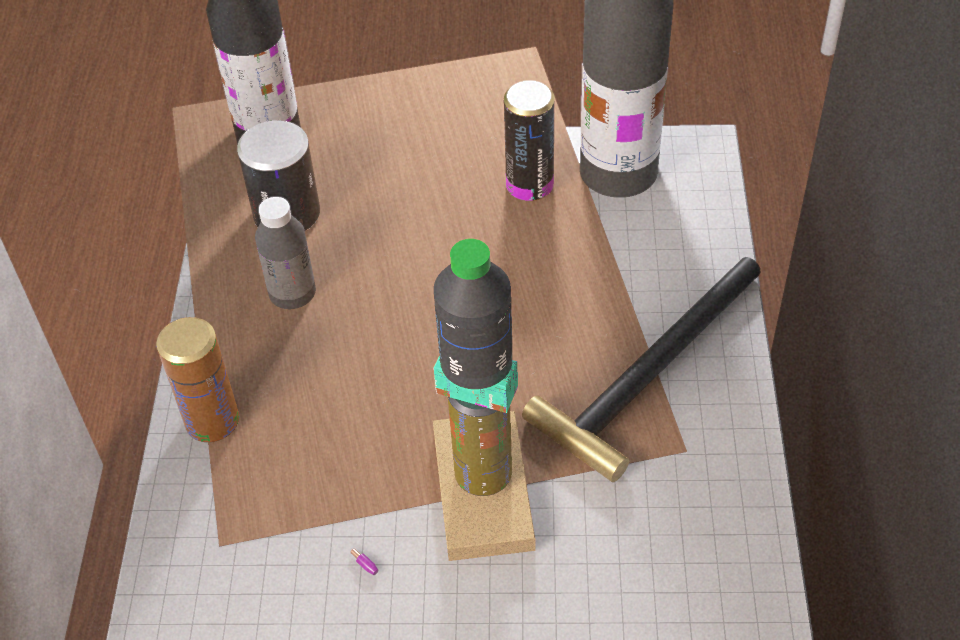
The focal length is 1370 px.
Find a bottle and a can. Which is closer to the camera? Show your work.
Bottle: pixel (473, 317), depth ~ 103.7 cm
Can: pixel (480, 447), depth ~ 117.7 cm
Comparison: 103.7 < 117.7
Closer to the camera: bottle
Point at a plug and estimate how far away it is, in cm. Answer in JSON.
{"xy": [365, 562], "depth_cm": 122.1}
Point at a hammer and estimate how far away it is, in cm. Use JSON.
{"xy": [635, 379], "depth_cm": 131.9}
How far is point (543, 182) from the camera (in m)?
1.487
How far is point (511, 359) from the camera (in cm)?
111.4
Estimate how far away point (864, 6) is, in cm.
137.1
